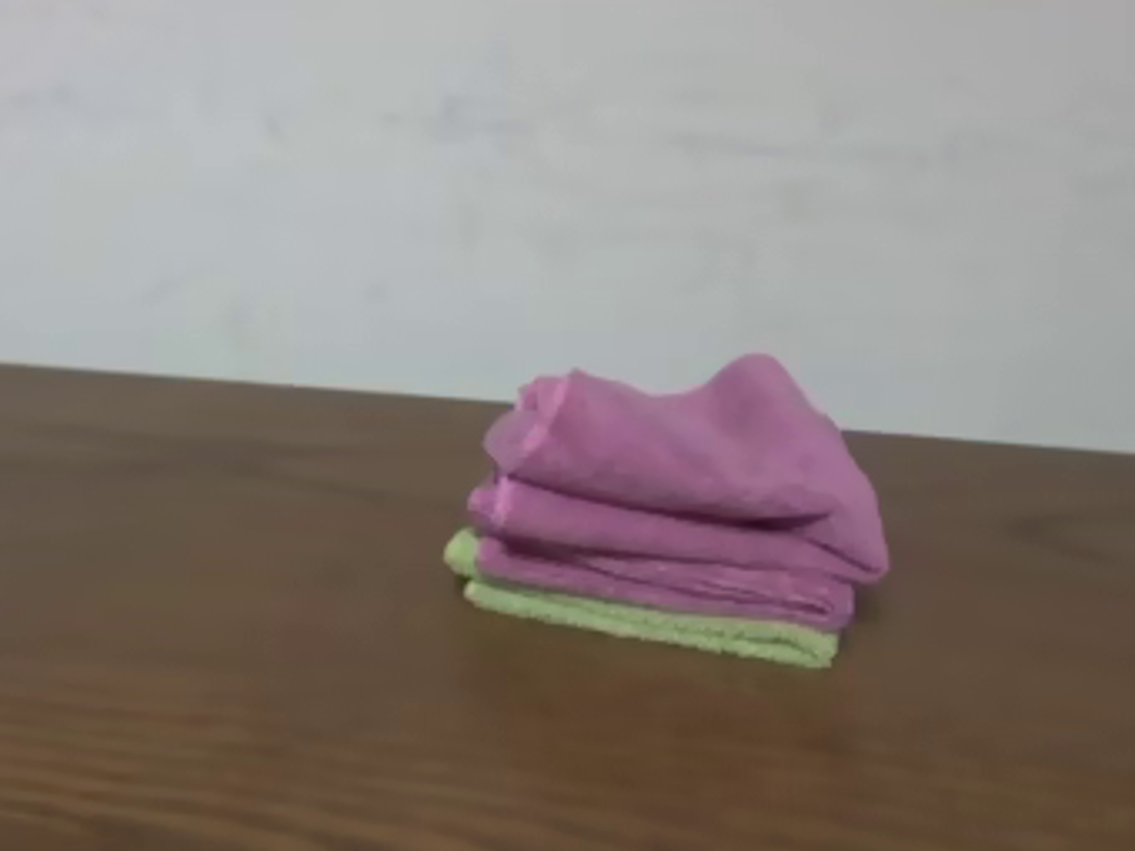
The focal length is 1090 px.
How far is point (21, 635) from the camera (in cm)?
40.8
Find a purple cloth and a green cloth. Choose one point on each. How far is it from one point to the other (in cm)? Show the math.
Purple cloth: at (669, 502), depth: about 40.6 cm
Green cloth: at (752, 639), depth: about 41.8 cm
Gap across the image: about 6.1 cm
Depth gap = 41.8 - 40.6 = 1.2 cm
Straight-line distance = sqrt(gap across the image^2 + depth gap^2) = sqrt(6.1^2 + 1.2^2) = 6.2 cm
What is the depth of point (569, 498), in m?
0.407
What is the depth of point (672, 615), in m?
0.425
